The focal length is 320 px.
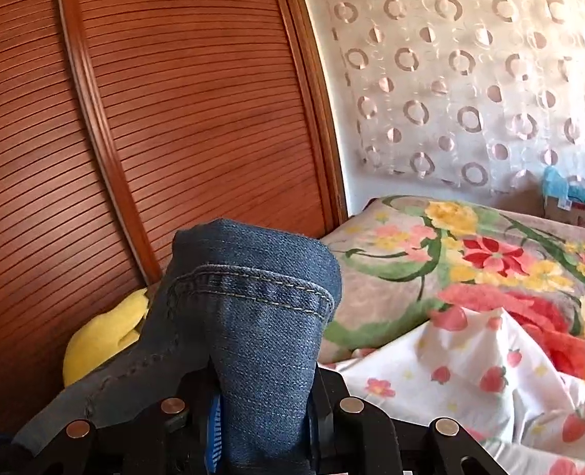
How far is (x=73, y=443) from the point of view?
53 millimetres

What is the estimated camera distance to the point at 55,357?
1.641 ft

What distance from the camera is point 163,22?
0.59 metres

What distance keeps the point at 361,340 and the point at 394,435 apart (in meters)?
0.54

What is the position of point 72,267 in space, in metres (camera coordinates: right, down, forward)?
(-0.430, 0.051, 0.527)

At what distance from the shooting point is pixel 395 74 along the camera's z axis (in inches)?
61.53

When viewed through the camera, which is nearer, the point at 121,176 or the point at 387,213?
the point at 121,176

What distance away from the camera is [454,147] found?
1.56m

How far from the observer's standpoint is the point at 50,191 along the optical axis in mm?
475

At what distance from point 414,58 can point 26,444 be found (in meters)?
1.90

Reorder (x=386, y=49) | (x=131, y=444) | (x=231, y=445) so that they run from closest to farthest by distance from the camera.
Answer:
(x=131, y=444) < (x=231, y=445) < (x=386, y=49)

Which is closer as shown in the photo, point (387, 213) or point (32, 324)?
point (32, 324)

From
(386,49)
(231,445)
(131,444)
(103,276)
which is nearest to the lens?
(131,444)

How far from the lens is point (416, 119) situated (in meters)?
1.62

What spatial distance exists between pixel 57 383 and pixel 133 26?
79.5 cm

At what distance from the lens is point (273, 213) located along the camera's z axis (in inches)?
36.97

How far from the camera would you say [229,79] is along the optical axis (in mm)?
757

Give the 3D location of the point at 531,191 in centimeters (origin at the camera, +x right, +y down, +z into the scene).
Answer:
(126.2, -27.4, 134.8)

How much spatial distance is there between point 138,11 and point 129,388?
2.486 feet

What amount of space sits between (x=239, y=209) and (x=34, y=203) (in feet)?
1.67

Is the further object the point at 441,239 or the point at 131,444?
the point at 441,239

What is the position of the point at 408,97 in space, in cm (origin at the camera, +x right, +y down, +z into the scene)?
(64.9, -77.7, 158.7)

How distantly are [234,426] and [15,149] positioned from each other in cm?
61.7
